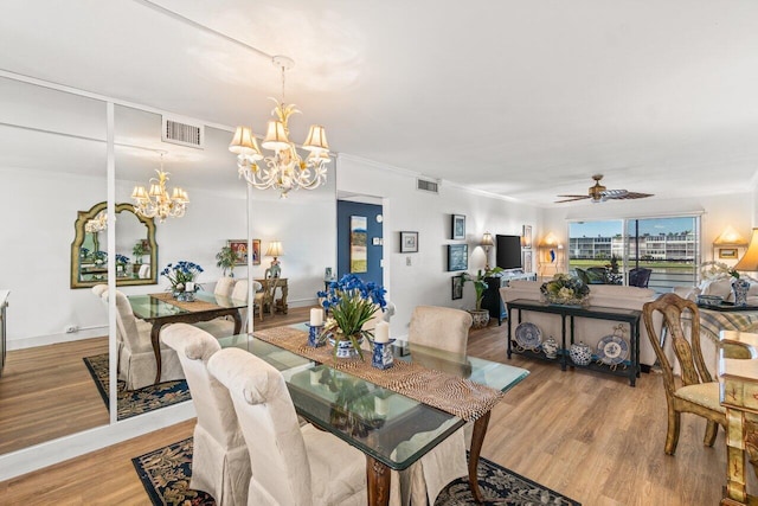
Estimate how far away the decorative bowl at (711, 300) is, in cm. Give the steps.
Opposite edges: (697, 298), (722, 301)
True size ~ 24.9 cm
Size in pixels = sqrt((722 - 697)**2 + (301 - 298)**2) = 25 px
Focal length ~ 360 px
Depth = focal length * true size / size in pixels = 360 * 24.9 / 25 = 358.6 cm
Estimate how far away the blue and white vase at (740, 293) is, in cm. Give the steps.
Opposite edges: (741, 278), (737, 305)
True size ~ 25.6 cm
Size in pixels = sqrt((741 - 737)**2 + (305 - 278)**2) = 27 px
Depth = focal length * true size / size in pixels = 360 * 25.6 / 27 = 341.3 cm
